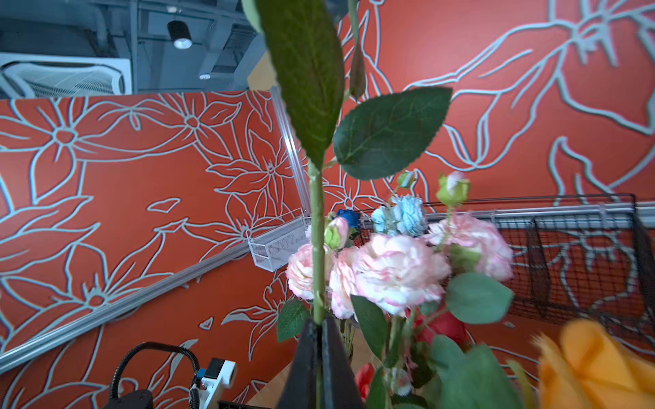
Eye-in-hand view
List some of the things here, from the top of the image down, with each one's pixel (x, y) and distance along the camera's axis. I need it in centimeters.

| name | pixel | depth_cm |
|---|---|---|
| pink artificial flower | [454, 178] | 22.4 |
| light blue artificial flower | [409, 213] | 38.4 |
| light blue artificial flower | [383, 221] | 44.6 |
| pink artificial flower | [340, 224] | 24.2 |
| pink artificial flower | [474, 234] | 21.2 |
| white basket | [271, 250] | 71.1 |
| pink artificial flower | [299, 272] | 29.0 |
| pink artificial flower | [397, 273] | 17.2 |
| pink artificial flower | [341, 284] | 24.2 |
| red artificial flower | [446, 324] | 19.6 |

